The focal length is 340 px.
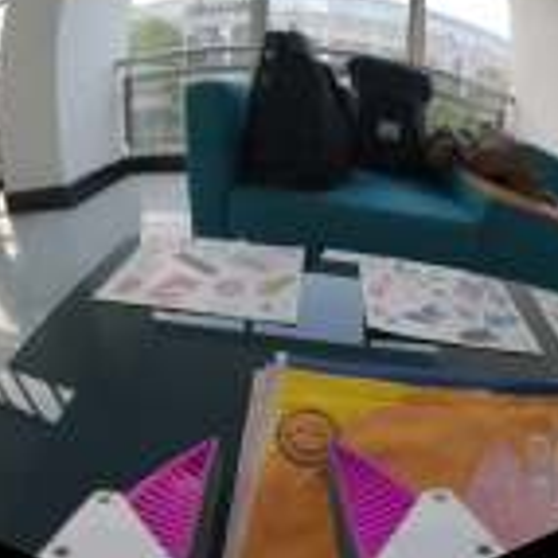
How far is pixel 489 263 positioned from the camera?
715 mm

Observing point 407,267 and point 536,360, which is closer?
point 536,360

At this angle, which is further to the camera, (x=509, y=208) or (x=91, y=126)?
(x=91, y=126)

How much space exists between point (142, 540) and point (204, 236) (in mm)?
771

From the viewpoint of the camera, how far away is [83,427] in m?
0.19

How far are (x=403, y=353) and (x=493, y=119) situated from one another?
287.0 centimetres

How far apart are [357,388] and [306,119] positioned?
0.61 meters

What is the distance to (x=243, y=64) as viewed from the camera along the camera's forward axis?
7.505 feet

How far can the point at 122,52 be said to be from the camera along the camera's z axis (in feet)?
7.14

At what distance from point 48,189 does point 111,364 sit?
2.36m

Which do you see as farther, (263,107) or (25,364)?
(263,107)

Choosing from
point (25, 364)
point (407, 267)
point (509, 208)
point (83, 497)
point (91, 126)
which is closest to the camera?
point (83, 497)

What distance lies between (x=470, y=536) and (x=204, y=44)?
3068 millimetres

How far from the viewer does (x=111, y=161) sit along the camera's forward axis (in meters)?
2.47

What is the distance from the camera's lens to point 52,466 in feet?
0.52

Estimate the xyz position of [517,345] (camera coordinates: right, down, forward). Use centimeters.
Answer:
(24.9, 6.1, 28.6)

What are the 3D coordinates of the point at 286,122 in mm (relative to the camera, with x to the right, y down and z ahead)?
(19, -334, 674)

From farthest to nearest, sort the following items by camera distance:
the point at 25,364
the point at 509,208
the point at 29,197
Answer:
the point at 29,197, the point at 509,208, the point at 25,364

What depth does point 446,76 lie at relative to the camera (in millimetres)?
2047

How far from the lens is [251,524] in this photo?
0.14 meters

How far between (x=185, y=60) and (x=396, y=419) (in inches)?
115.40

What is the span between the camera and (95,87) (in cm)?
201.1

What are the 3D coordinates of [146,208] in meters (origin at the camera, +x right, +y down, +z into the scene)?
(-0.795, -0.441, 1.935)
